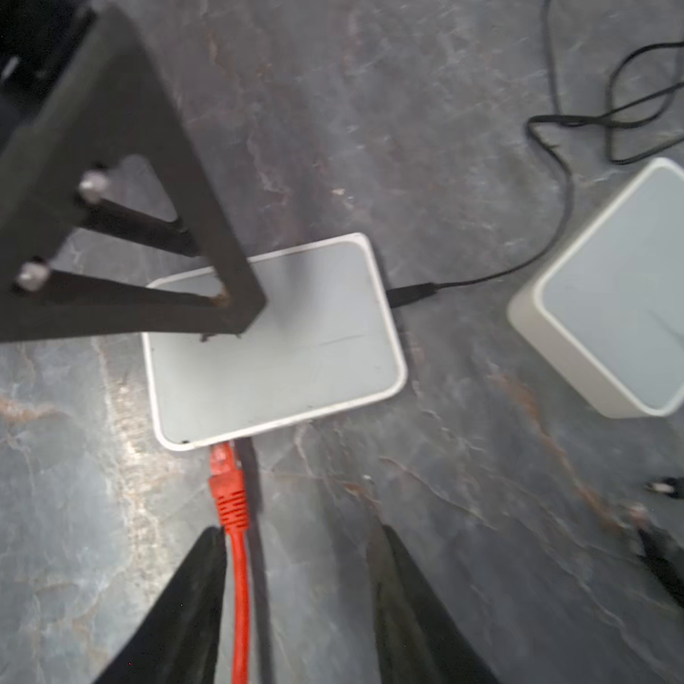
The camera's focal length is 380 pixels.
If the image is split into two equal columns numbered 0 and 1 from the right, which holds the orange plug, column 0 or column 1? -> column 1
To put the orange plug at the image centre by sliding the object itself, should it move left or right? -> right
